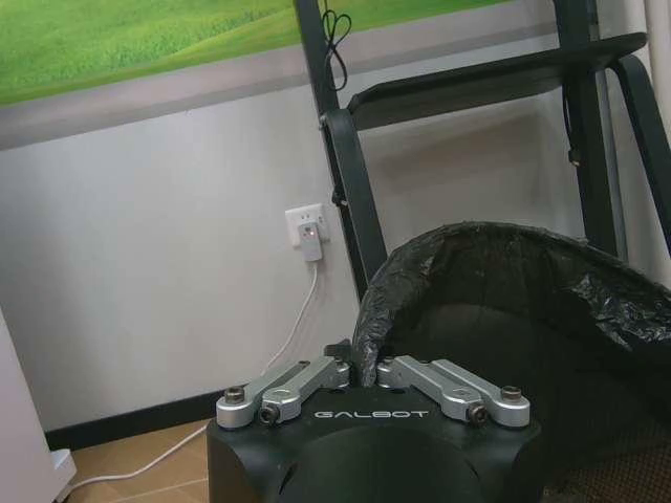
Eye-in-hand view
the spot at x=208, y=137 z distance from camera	882mm
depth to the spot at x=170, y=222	900mm
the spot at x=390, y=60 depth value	891mm
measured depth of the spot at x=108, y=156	872mm
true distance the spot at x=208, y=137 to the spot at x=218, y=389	564mm
